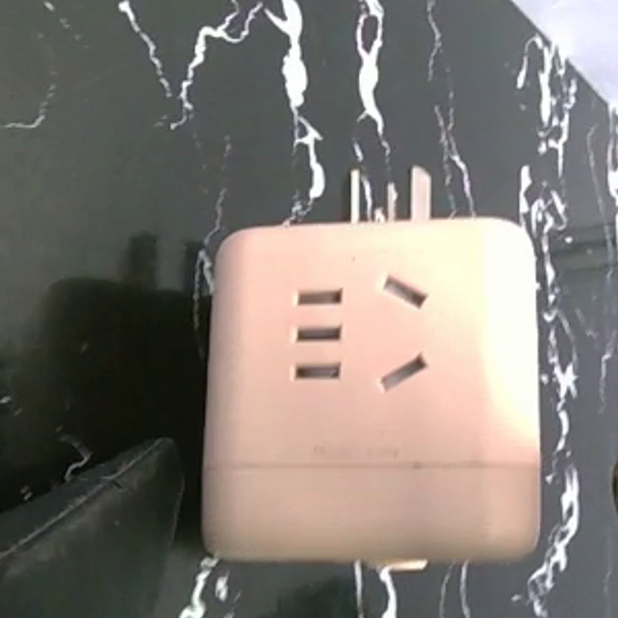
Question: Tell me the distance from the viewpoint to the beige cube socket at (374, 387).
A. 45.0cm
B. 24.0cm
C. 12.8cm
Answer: C

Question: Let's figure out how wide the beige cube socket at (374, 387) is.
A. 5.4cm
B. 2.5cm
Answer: A

